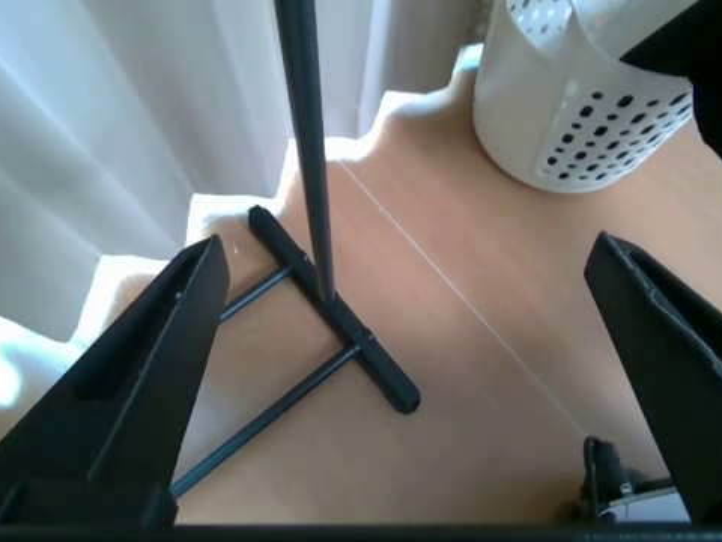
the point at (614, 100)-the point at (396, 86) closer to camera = point at (614, 100)
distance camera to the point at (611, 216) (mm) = 870
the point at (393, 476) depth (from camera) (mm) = 693
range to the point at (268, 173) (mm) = 767
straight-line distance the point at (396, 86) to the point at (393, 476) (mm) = 667
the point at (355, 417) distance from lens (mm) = 722
